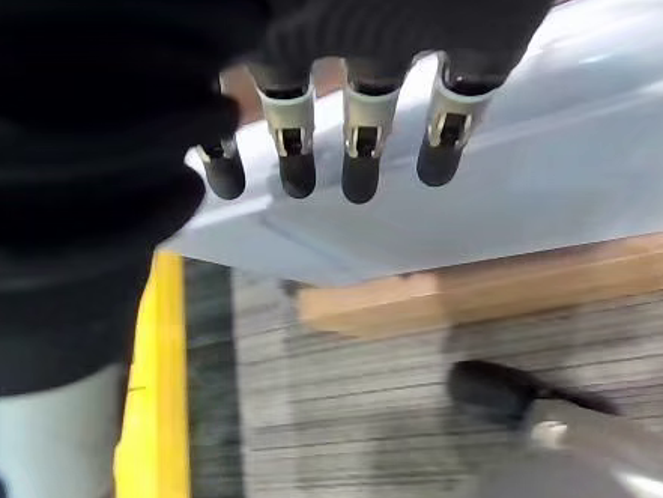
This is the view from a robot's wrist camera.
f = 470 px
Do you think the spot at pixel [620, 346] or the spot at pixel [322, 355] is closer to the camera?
the spot at pixel [620, 346]
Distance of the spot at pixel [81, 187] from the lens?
58mm
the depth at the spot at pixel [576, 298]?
495mm
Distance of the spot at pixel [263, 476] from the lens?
638mm
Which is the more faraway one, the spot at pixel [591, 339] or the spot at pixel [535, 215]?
the spot at pixel [591, 339]
